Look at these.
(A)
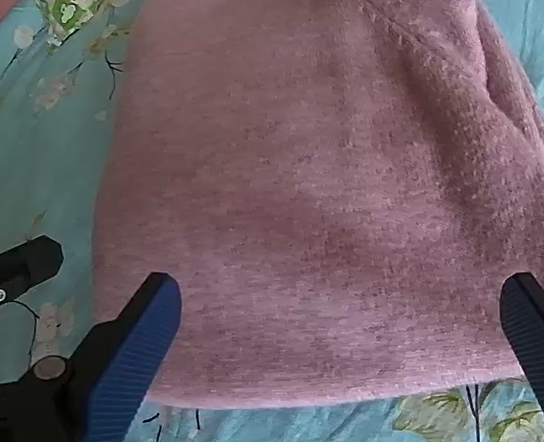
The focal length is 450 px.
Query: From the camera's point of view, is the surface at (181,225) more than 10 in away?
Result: no
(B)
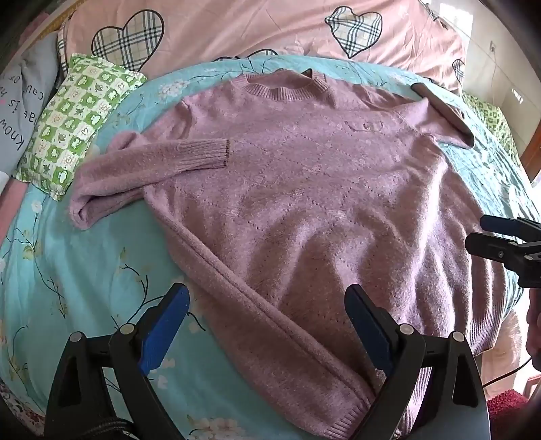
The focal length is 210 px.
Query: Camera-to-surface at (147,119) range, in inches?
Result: 13.4
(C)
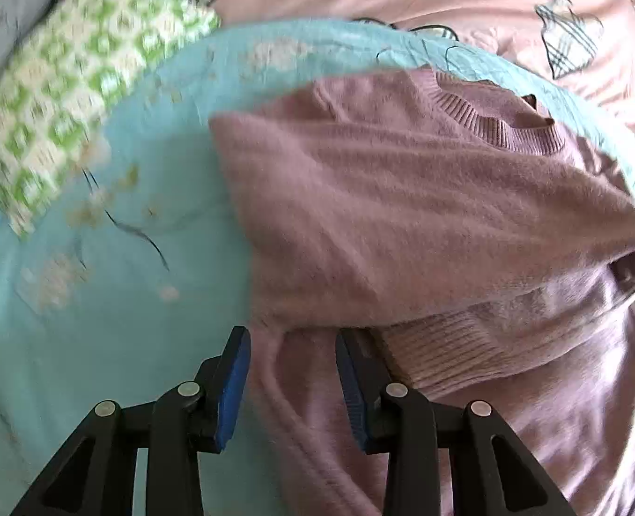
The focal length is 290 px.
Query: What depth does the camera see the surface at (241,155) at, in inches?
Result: 7.4
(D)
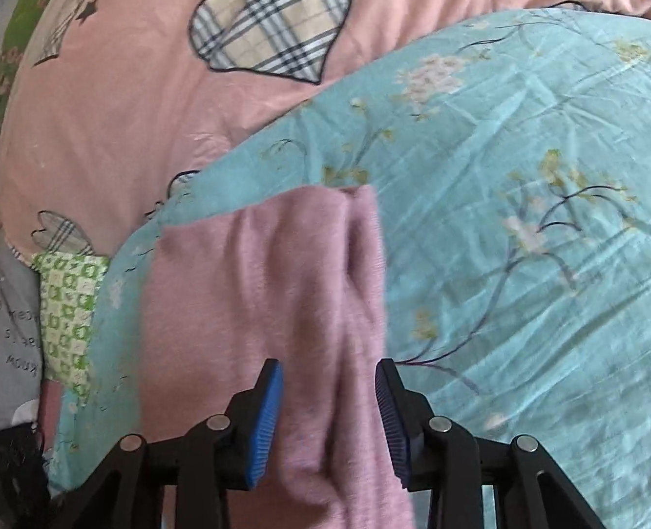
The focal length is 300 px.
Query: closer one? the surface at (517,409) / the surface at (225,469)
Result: surface at (225,469)
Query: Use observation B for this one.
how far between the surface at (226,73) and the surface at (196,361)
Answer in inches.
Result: 21.5
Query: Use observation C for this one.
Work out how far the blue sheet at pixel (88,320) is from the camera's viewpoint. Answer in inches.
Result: 6.0
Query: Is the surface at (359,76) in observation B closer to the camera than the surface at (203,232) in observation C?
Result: no
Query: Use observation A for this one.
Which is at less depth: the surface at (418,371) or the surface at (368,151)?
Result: surface at (418,371)
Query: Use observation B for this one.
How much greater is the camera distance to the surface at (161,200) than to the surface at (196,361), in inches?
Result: 3.2
